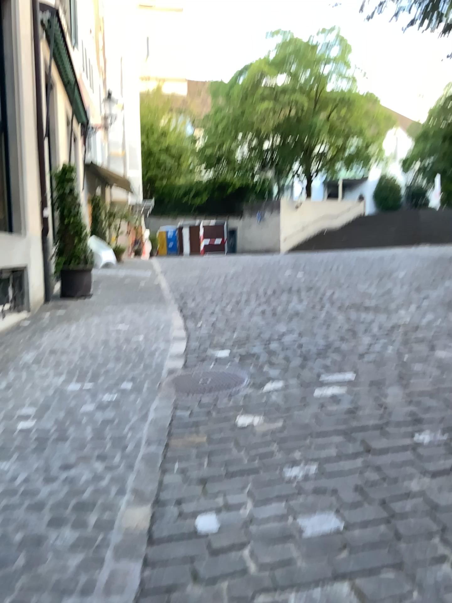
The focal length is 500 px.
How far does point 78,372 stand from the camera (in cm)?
436

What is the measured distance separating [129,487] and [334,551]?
1.05 meters

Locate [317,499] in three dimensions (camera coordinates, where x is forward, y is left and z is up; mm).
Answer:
(2344, -435, -959)

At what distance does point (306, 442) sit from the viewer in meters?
2.96

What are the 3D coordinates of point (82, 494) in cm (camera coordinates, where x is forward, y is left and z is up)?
(242, 69, -97)

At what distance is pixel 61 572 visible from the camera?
6.16 feet

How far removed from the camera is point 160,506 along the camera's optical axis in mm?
2334

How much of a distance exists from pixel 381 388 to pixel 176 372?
1.81 meters

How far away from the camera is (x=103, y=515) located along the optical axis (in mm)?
2244

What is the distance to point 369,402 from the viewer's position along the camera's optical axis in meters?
3.55

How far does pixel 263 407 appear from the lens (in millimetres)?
3580

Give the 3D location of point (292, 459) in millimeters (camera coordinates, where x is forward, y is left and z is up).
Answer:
(2758, -369, -907)

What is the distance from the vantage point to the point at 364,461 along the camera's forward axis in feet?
8.86

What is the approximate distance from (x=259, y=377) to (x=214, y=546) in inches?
93.5

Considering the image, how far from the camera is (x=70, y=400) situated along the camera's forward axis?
3695 mm

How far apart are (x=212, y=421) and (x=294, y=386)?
942 mm

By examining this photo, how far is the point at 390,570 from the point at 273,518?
526mm
